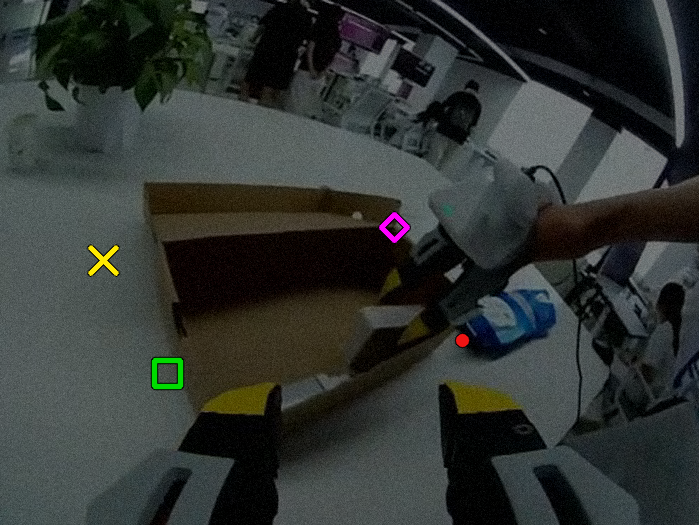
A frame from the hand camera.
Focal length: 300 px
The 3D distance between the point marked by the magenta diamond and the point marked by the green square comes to 0.314 metres.
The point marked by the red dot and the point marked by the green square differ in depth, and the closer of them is the point marked by the green square.
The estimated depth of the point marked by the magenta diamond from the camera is 0.391 metres.
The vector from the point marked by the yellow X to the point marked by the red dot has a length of 0.485 metres.
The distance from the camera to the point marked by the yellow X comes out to 0.255 metres.
